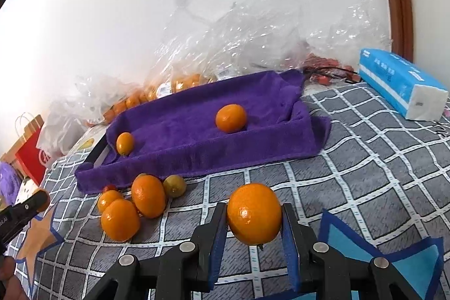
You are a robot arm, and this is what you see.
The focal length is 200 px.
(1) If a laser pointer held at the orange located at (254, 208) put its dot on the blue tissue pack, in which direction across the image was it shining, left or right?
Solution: right
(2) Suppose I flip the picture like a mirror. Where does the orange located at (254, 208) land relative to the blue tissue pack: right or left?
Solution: right
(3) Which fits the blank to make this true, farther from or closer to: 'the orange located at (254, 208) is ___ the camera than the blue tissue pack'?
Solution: closer to
